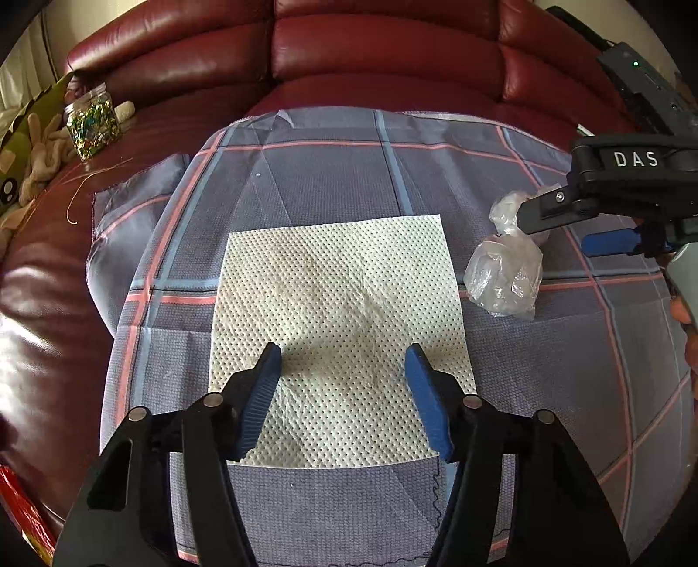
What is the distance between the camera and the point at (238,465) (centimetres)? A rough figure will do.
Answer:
10 centimeters.
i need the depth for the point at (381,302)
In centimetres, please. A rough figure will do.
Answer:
14 centimeters.
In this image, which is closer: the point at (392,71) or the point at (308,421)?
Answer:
The point at (308,421).
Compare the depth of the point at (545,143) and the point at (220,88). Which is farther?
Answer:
The point at (220,88).
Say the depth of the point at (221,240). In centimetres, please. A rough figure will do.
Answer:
17 centimeters.
